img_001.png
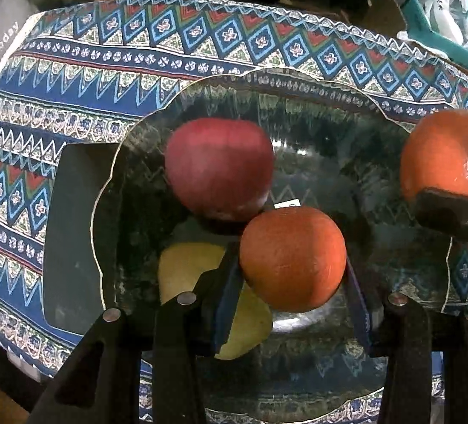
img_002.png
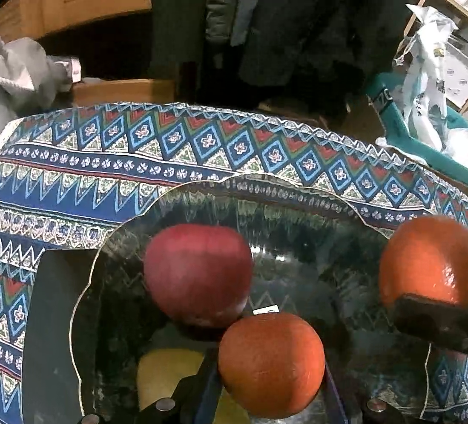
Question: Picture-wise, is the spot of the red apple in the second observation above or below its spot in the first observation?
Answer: Below

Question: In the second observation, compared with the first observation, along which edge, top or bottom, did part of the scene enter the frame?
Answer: Top

